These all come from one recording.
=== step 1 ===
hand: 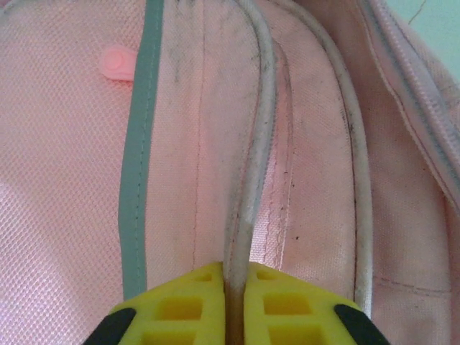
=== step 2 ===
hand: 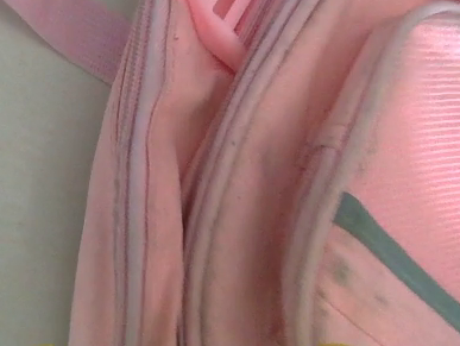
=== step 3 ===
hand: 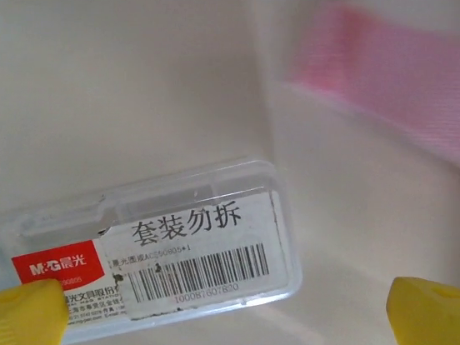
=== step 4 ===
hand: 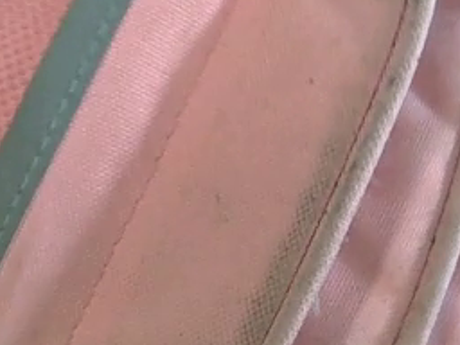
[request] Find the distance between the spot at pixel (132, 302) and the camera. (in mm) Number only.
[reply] 124
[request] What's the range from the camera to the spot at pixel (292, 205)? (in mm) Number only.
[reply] 125
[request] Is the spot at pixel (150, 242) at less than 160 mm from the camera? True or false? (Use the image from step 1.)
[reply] True
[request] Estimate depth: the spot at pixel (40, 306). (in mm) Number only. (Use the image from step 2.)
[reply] 152
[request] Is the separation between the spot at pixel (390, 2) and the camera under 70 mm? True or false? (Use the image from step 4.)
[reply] False
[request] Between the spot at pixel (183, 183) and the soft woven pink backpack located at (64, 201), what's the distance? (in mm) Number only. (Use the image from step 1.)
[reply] 47
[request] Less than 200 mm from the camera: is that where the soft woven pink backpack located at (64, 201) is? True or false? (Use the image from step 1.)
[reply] True
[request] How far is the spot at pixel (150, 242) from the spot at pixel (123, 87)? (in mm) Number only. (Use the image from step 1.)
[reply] 62
